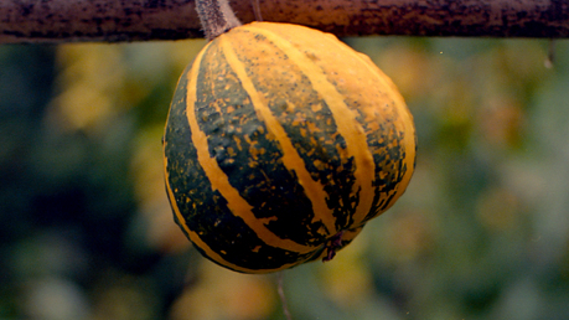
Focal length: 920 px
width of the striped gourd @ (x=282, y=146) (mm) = 73
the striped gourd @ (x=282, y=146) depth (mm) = 260
